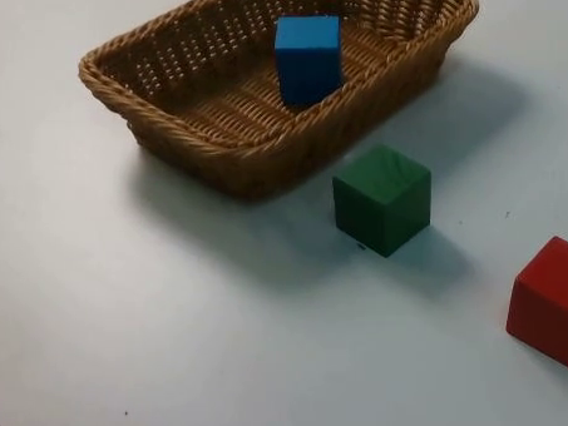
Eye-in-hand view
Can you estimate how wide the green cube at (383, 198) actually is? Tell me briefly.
The green cube at (383, 198) is roughly 8.0 centimeters across.
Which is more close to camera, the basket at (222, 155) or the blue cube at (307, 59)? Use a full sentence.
Of the basket at (222, 155) and the blue cube at (307, 59), the lower depth value goes to the basket.
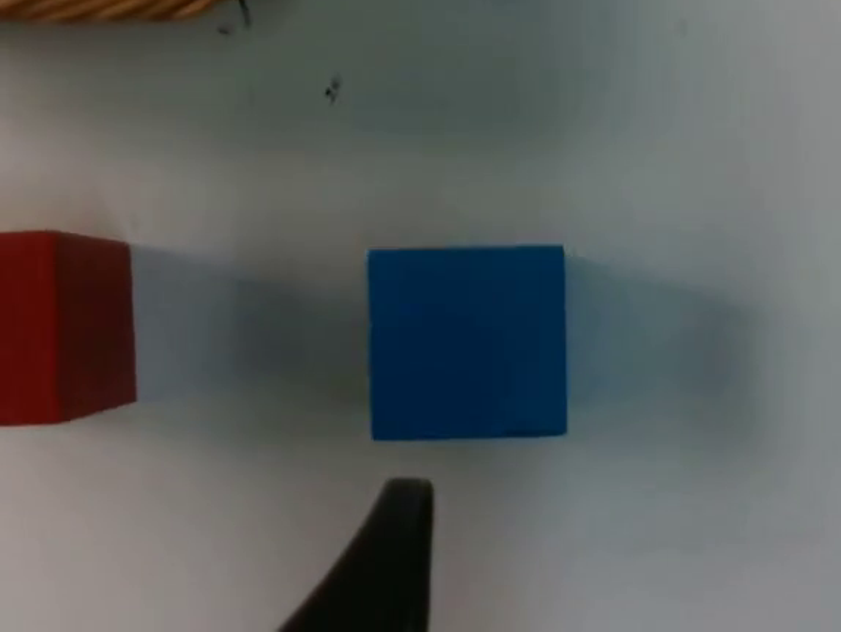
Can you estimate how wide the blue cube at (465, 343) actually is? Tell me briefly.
The blue cube at (465, 343) is roughly 4.9 centimeters across.
